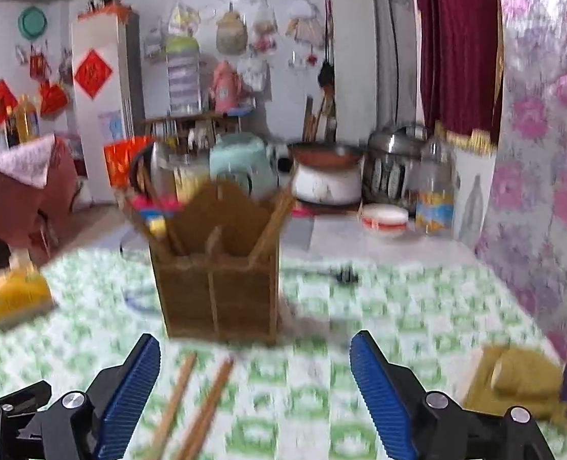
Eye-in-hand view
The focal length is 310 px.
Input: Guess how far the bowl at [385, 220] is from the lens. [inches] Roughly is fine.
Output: 28 in.
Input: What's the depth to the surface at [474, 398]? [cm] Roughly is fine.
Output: Approximately 25 cm.
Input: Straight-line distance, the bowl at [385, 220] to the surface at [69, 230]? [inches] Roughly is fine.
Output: 89 in or so.
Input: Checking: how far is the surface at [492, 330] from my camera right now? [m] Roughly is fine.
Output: Maybe 0.37 m.
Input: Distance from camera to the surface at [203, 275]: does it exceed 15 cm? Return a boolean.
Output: True
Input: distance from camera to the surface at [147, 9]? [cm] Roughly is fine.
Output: I'd say 203 cm.
